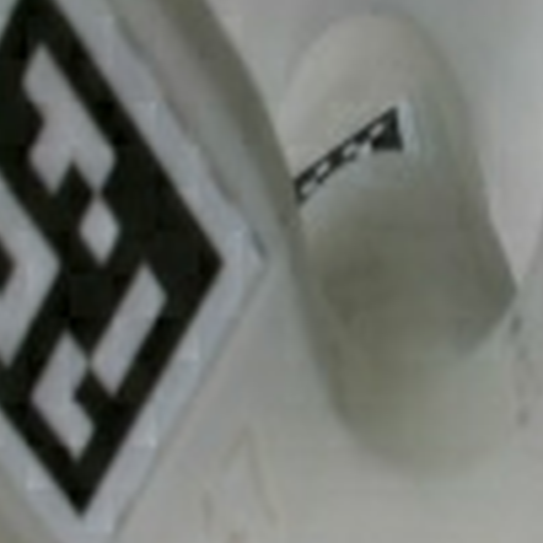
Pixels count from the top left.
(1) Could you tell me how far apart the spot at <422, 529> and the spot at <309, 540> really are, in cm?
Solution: 1.1 centimetres
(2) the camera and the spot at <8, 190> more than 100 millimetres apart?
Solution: no
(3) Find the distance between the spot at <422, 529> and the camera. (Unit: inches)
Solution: 3.1 inches
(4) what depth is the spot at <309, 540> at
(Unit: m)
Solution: 0.078 metres
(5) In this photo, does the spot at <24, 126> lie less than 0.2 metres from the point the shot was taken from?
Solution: yes
